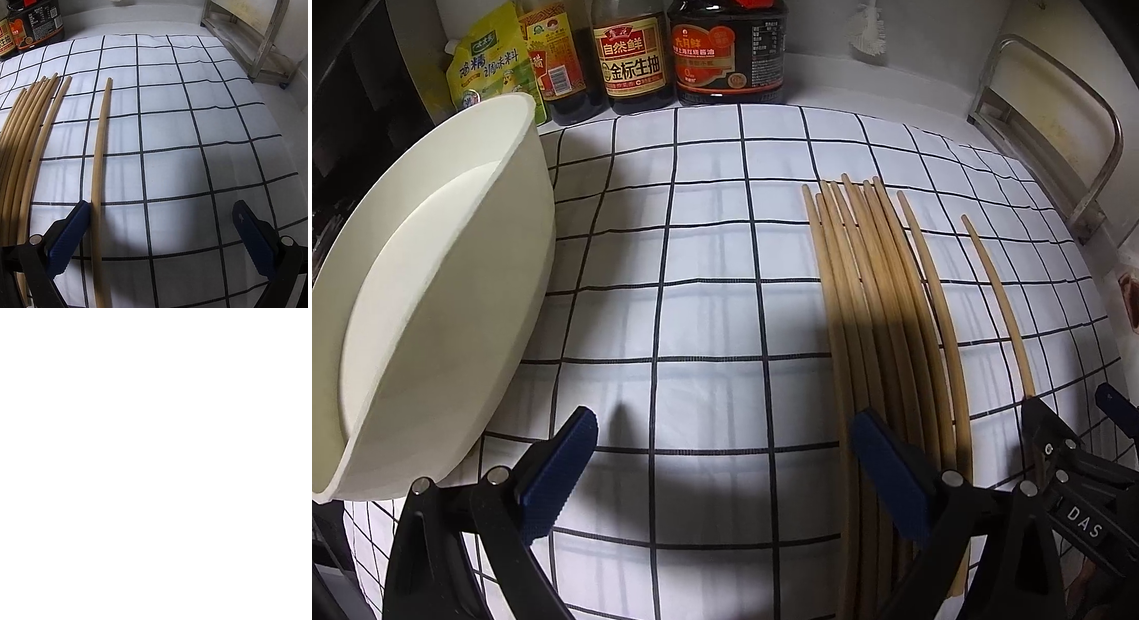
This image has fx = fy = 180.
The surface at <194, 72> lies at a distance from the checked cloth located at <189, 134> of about nine centimetres.
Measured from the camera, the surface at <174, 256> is ten centimetres away.
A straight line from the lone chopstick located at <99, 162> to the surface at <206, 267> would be eleven centimetres long.
